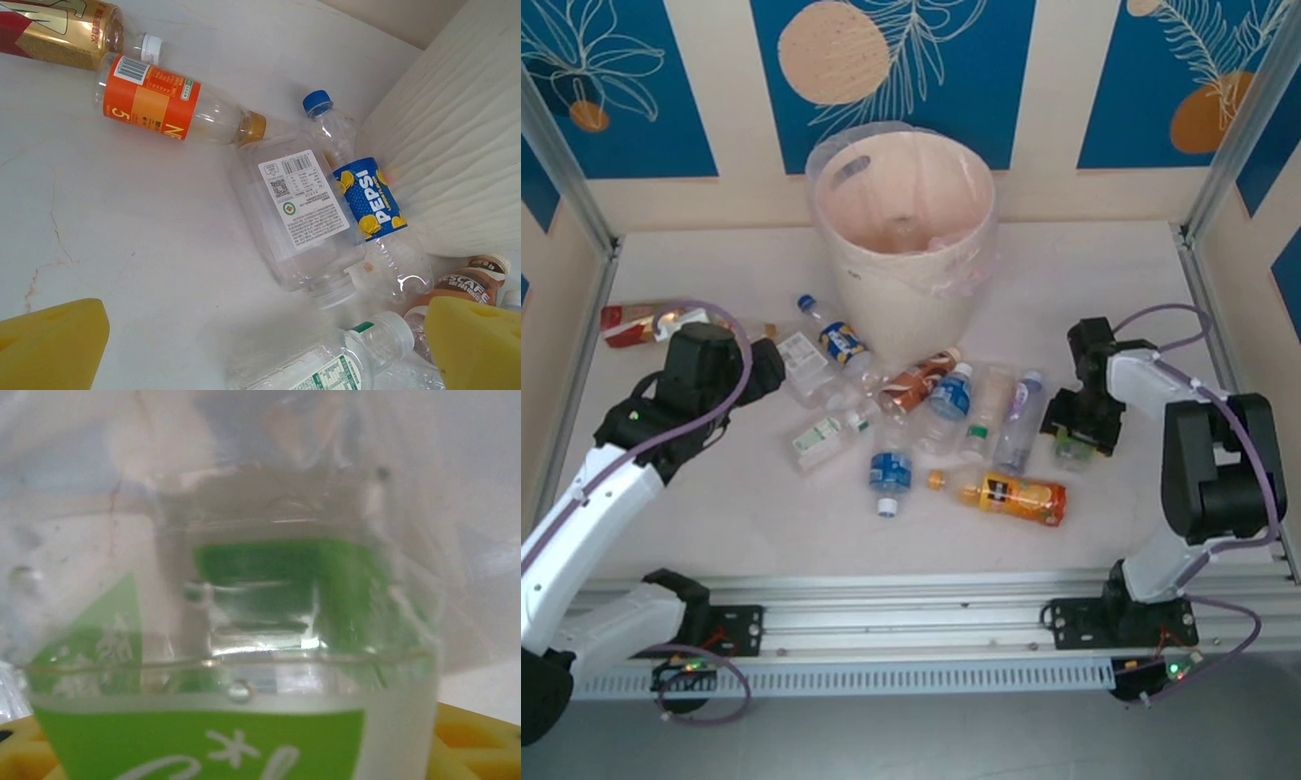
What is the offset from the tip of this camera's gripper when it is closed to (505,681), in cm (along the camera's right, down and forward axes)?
(7.3, -0.5, 0.2)

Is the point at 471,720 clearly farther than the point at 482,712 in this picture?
No

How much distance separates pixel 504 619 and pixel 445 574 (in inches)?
0.94

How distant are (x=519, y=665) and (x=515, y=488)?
0.173 ft

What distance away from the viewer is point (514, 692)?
0.318 feet

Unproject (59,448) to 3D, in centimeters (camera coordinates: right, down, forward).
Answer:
(-4.8, -3.3, 7.6)

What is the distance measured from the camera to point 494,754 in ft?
0.189

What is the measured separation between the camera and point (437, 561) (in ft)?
0.263

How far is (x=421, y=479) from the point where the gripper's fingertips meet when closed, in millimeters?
72

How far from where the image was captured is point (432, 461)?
0.072 m

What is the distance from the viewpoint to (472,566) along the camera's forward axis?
8.1cm

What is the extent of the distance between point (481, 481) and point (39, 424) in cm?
10.3

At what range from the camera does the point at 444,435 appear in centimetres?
6.9

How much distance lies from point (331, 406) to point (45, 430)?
0.066 m

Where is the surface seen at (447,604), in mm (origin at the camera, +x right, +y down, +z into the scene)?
(50, 5, 85)

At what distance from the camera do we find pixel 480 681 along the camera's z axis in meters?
0.096

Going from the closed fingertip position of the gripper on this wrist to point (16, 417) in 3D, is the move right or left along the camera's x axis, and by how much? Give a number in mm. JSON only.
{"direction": "left", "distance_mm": 57}

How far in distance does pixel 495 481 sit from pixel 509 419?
0.042ft

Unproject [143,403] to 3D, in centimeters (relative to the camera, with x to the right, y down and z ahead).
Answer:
(-2.6, -4.0, 7.0)

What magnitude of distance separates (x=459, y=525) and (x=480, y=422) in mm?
22

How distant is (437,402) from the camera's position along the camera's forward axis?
6.7cm

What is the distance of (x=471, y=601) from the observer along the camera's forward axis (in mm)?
85

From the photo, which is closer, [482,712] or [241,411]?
[241,411]

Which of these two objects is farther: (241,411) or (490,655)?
(490,655)
